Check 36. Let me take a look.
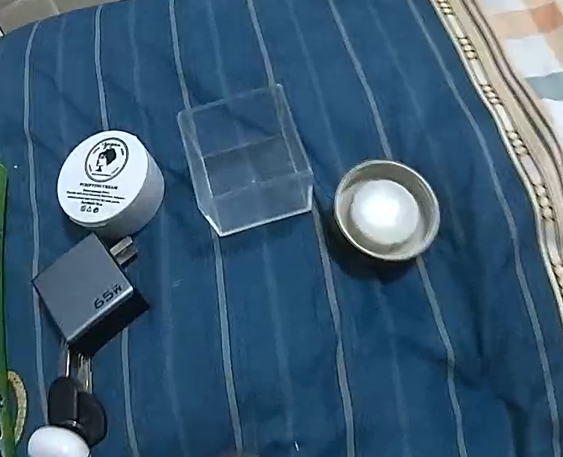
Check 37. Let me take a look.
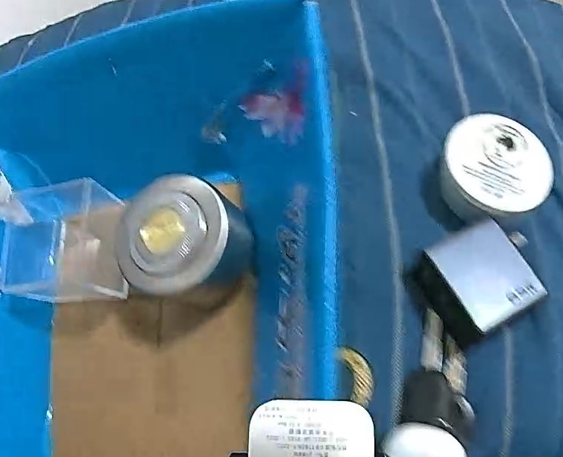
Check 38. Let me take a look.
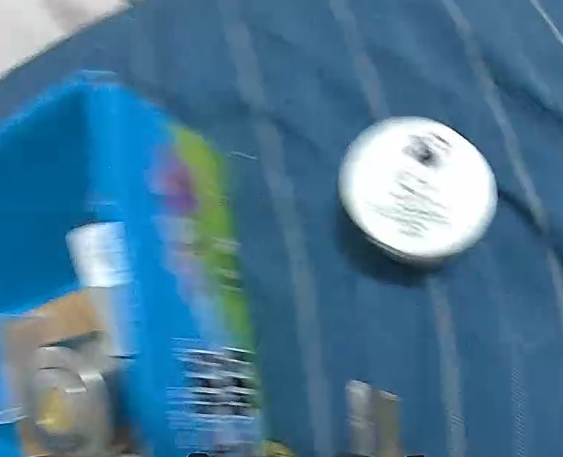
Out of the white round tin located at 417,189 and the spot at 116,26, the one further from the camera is the spot at 116,26.
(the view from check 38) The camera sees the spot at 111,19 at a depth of 33.0 centimeters.
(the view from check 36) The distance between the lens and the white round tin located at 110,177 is 27.8 centimeters.
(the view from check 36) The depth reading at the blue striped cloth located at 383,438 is 23.7 centimeters.
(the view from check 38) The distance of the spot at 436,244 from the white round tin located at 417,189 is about 2.7 centimeters.
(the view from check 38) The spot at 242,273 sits 24.4 centimeters from the camera.
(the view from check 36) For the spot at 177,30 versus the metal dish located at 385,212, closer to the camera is the metal dish located at 385,212.
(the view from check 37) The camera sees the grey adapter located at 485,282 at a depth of 23.3 centimeters.
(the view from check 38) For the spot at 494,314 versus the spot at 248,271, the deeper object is the spot at 248,271.
